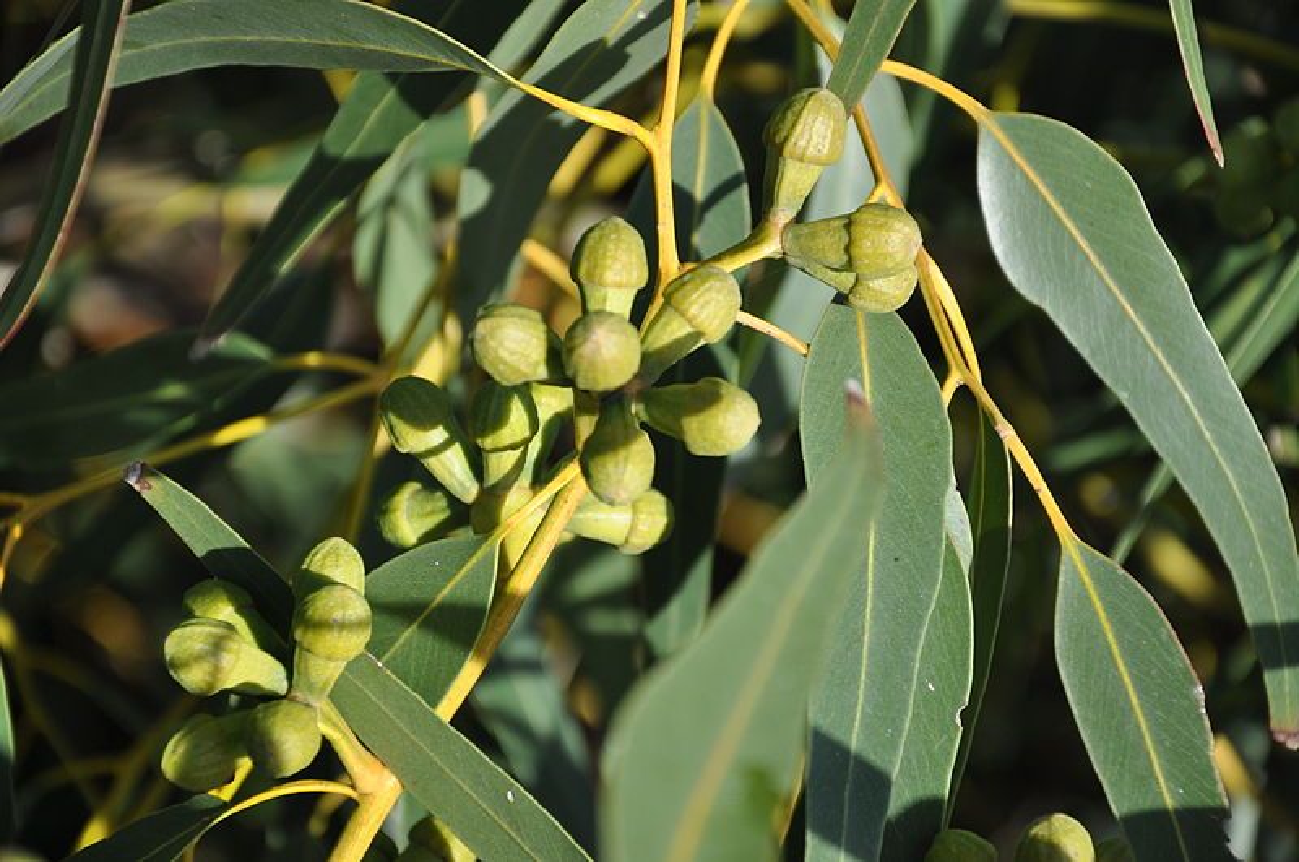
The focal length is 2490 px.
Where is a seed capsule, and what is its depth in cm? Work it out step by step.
Position in the image: (801, 148)
Opposite edges: (772, 219), (824, 90)
Size in the image = sqrt((824 - 772)**2 + (219 - 90)**2) = 139 px
Physical size ~ 1.8 cm
Distance from the camera = focal length * physical size / size in the image = 2490 * 1.8 / 139 = 32.2 cm
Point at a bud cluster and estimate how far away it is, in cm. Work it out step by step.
Position in the image: (260, 669)
Opposite edges: (179, 783), (354, 549)
Size in the image = sqrt((354 - 179)**2 + (783 - 549)**2) = 292 px
Physical size ~ 3.7 cm
Distance from the camera = focal length * physical size / size in the image = 2490 * 3.7 / 292 = 31.6 cm
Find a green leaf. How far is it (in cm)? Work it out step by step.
Position in the image: (431, 611)
Opposite edges: (401, 680), (466, 536)
Size in the image = sqrt((466 - 401)**2 + (680 - 536)**2) = 158 px
Physical size ~ 2.1 cm
Distance from the camera = focal length * physical size / size in the image = 2490 * 2.1 / 158 = 33.1 cm
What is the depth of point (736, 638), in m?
0.246
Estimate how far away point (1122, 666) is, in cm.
35.2
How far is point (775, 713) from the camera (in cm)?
24.9
